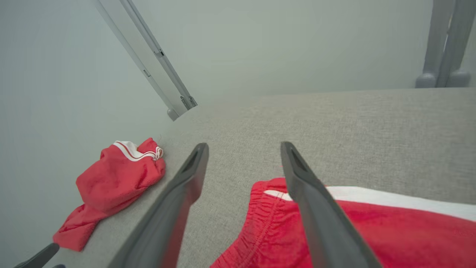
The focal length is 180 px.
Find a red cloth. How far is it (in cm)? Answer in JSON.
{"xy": [128, 169], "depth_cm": 31.5}
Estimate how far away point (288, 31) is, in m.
0.550
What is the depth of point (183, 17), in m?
0.697
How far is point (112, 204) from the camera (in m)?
0.278
